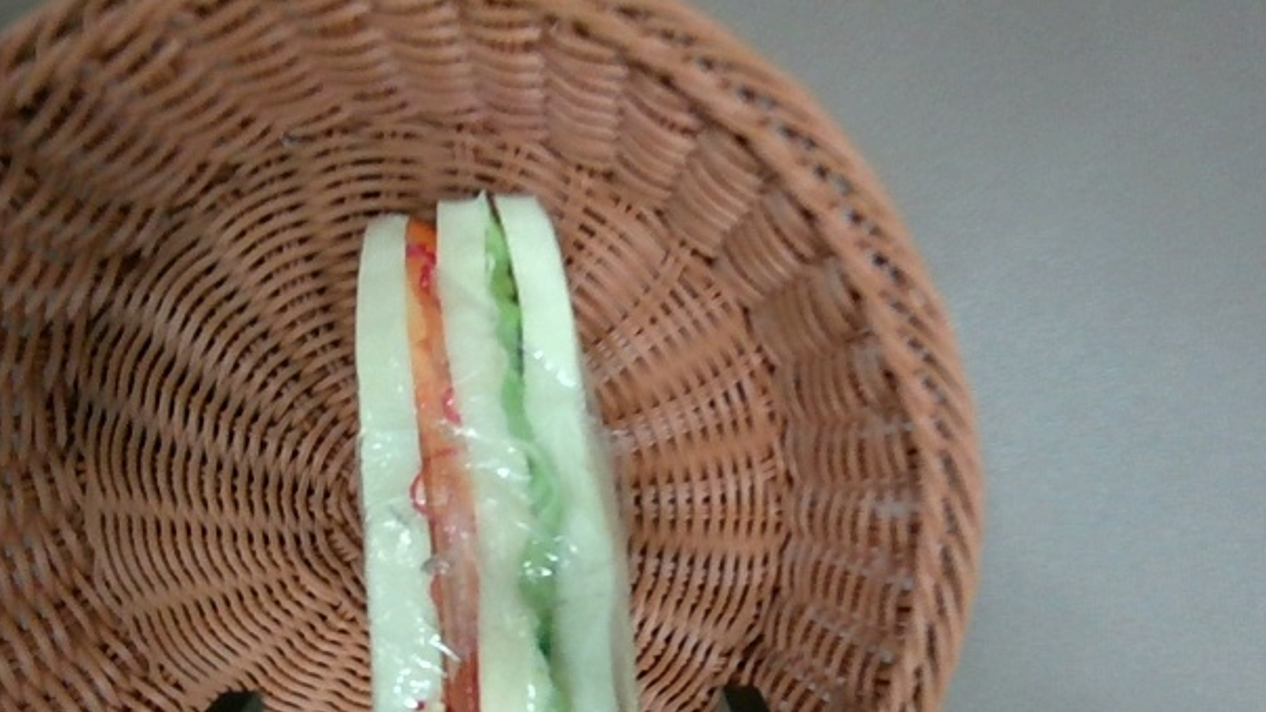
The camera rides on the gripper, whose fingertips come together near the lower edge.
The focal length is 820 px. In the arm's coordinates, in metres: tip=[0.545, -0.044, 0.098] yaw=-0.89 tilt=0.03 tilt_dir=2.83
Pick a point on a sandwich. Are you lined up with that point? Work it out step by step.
Sandwich: at (490, 559)
Spot straight below the gripper: (539, 704)
Gap right in the image ≈ -0.009 m
Gap up in the image ≈ 0.030 m
Image right, in the arm's axes = (cos(yaw), sin(yaw)) = (cos(-0.89), sin(-0.89)) = (0.629, -0.777)
Image up, in the arm's axes = (-sin(yaw), cos(yaw)) = (0.777, 0.629)
Move = gap right * image right + gap up * image up = -0.009 * (0.629, -0.777) + 0.030 * (0.777, 0.629) = (0.018, 0.026) m
Target = tip + move = (0.545, -0.044) + (0.018, 0.026) = (0.563, -0.018) m
Length of the move = sqrt(0.018^2 + 0.026^2) = 0.032 m
Lined up (within 0.02 m)? 0.032 >= 0.02, so no
